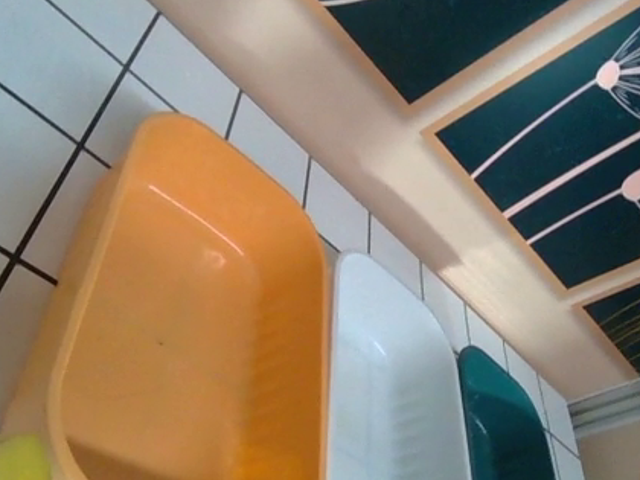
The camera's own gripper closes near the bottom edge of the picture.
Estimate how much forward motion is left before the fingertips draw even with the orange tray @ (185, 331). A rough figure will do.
0.25 meters
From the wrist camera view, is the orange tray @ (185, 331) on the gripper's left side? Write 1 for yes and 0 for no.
1
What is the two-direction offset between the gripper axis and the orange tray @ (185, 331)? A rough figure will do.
0.10 meters to the left and 0.15 meters down
